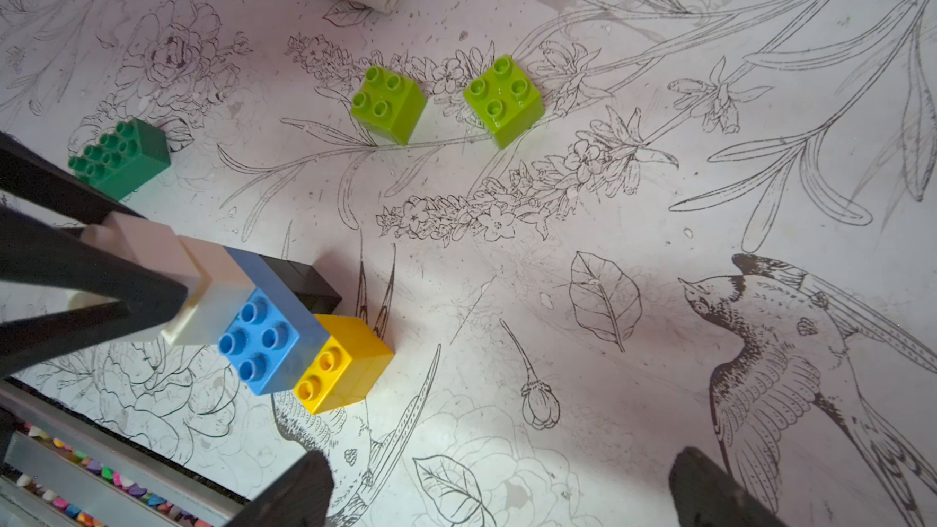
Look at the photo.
Q1. So how far away from us is the green brick near 114,164 in this picture? A rough figure will do. Say it as you would aloud.
A1. Twenty-five centimetres.

Q2. How do I reposition the tool tip sideways and up or down so it's aimed at the green brick near 114,164? A rough figure will do. Say it as you would aloud.
A2. Twenty-eight centimetres left / four centimetres up.

